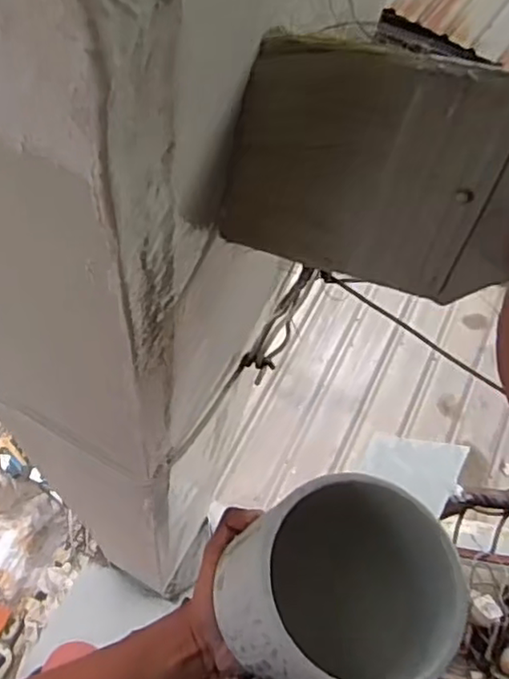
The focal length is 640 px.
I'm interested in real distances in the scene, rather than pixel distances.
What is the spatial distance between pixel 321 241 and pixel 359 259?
0.012 metres

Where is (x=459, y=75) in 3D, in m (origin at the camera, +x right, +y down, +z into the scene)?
(0.045, -0.060, 0.157)

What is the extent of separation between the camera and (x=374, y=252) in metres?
0.184

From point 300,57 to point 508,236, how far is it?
68 millimetres

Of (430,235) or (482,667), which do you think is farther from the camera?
(482,667)

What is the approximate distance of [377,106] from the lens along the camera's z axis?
0.532 feet

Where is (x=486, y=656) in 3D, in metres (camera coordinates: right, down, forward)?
(0.664, 0.927, 1.953)

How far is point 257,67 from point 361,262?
0.060 meters

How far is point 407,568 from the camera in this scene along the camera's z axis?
44.4 centimetres

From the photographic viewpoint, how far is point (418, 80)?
6.24 inches

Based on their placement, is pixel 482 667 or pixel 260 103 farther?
pixel 482 667

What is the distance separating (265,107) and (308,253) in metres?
0.043

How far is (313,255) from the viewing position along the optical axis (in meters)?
0.188

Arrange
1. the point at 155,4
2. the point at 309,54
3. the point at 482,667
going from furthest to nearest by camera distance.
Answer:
the point at 482,667 > the point at 309,54 > the point at 155,4

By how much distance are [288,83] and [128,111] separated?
0.063m

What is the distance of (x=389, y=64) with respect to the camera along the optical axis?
157 millimetres

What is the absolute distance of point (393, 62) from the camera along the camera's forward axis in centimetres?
15.7

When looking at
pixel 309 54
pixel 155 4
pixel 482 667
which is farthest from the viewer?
pixel 482 667

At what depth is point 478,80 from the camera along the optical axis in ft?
0.513

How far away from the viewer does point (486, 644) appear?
1.964 meters

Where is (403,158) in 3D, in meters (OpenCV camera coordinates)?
(0.036, -0.045, 0.168)
